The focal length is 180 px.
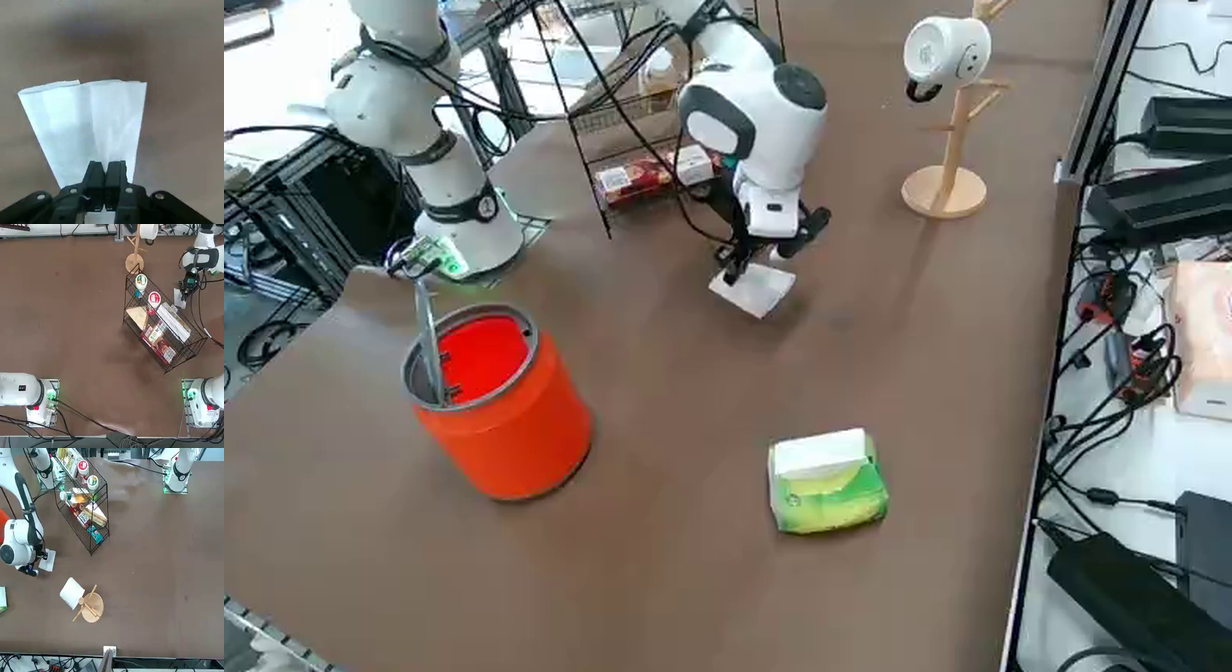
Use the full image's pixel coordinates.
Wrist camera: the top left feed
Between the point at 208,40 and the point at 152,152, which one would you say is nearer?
the point at 208,40

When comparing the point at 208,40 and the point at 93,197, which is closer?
the point at 93,197

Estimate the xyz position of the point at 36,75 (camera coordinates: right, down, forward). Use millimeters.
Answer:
(-61, -30, 148)

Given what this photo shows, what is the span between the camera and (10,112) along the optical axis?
0.532 feet

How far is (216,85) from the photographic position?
15.8 centimetres

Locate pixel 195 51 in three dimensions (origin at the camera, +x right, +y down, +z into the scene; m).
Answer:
(0.068, -0.050, 0.144)

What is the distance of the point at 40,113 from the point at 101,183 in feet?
0.299

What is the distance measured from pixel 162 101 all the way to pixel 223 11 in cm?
8.2

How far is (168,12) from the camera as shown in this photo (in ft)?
0.431

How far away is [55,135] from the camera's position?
17.3 cm

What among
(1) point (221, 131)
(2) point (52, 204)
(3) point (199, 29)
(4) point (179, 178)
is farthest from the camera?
(4) point (179, 178)

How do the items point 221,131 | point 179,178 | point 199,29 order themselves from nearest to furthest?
point 199,29
point 221,131
point 179,178

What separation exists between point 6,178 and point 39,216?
140 millimetres

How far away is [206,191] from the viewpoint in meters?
0.222

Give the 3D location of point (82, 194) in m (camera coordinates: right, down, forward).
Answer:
(-0.016, 0.046, 0.101)

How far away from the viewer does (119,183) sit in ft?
0.362

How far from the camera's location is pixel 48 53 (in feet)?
0.463

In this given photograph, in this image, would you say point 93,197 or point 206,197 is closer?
point 93,197

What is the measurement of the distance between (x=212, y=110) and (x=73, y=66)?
0.442 feet

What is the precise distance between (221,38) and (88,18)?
0.106 meters

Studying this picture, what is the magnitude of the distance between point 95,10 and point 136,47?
0.131ft

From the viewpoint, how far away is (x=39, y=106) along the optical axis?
16.3 centimetres

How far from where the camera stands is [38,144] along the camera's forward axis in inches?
7.06
